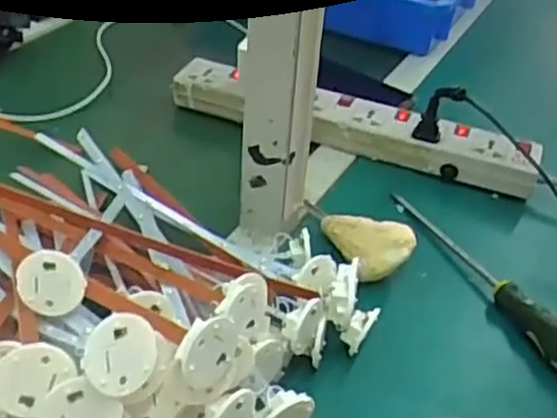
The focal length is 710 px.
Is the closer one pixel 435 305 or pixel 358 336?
pixel 358 336

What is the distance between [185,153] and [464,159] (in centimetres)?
32.0

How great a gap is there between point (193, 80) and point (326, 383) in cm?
40.5

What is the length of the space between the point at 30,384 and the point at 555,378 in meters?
0.370

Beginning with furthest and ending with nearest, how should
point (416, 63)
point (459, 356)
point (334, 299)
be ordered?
point (416, 63) → point (459, 356) → point (334, 299)

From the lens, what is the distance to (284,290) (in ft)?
1.627

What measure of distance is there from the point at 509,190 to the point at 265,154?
27.7 centimetres

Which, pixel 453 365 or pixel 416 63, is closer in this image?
pixel 453 365

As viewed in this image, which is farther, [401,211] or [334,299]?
[401,211]

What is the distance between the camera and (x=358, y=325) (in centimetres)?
50.7

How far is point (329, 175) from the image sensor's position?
0.726m

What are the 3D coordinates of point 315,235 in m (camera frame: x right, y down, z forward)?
(0.032, 0.023, 0.619)

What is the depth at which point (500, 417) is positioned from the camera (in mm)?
493

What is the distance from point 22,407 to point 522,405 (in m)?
0.337

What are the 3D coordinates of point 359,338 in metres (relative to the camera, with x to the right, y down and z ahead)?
(0.057, 0.091, 0.502)

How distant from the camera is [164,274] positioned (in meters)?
0.487

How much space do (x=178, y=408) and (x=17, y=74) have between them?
1.857 feet

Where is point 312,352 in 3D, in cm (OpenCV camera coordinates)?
(2.3, 9.9, 49.2)

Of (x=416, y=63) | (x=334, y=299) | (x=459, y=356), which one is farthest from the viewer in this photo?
(x=416, y=63)

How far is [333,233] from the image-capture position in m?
0.610

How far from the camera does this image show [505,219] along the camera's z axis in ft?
2.257

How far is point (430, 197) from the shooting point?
2.350 ft

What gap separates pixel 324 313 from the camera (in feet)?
1.618
